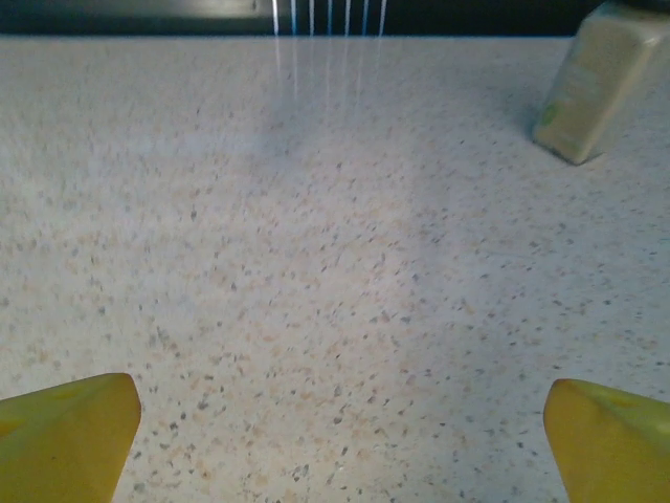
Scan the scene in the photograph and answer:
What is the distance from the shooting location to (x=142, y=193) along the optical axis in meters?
0.240

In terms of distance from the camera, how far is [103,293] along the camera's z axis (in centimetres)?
19.3

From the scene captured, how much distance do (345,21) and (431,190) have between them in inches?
10.63

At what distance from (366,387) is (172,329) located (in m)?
0.089

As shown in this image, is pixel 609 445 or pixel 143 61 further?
pixel 143 61

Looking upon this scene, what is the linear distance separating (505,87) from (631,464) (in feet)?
1.125

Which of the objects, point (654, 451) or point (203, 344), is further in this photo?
point (203, 344)

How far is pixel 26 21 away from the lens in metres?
0.400

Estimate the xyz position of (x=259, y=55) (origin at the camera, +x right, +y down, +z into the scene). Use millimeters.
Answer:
(-69, -178, 368)

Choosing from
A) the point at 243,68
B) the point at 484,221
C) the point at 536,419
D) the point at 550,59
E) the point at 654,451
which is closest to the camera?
the point at 654,451

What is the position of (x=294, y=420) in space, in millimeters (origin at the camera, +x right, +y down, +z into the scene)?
(-16, 66, 158)

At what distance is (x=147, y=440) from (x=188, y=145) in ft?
0.621

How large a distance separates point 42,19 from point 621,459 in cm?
54.3

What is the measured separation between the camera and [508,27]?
451mm

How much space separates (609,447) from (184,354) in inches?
6.00

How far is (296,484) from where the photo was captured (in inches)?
5.64

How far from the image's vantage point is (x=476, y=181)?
259mm

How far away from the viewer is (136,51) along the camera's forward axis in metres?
0.365

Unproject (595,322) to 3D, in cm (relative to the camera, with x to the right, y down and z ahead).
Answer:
(12.4, 3.4, 19.2)

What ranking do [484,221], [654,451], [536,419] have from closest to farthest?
[654,451], [536,419], [484,221]

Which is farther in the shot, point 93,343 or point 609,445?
point 93,343

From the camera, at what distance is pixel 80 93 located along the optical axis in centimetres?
31.3

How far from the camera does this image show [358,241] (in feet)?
0.724
